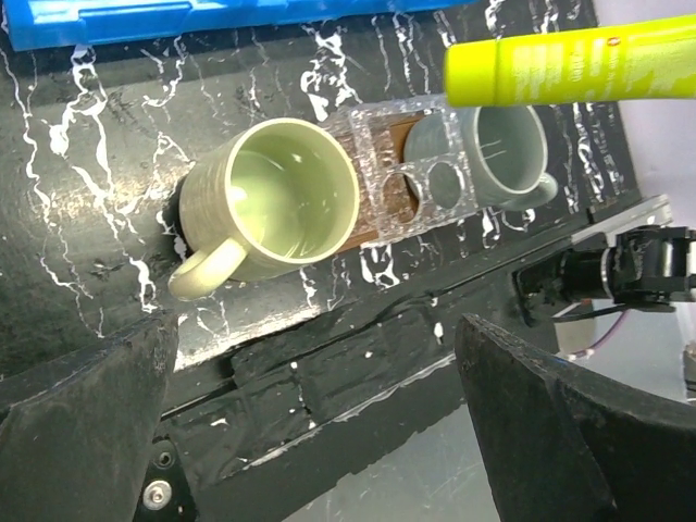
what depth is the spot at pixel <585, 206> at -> 65.9 cm from the camera.
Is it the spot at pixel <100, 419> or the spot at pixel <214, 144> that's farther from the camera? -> The spot at pixel <214, 144> lies farther out.
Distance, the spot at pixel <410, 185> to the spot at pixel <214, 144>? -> Looks like 16.2 cm.
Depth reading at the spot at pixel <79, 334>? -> About 31.3 cm from the camera.
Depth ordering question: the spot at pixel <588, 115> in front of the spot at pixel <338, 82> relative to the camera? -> no
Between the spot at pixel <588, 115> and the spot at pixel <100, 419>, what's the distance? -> Close to 74.4 cm.
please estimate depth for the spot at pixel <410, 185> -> The camera is 35.2 cm from the spot at pixel <410, 185>.
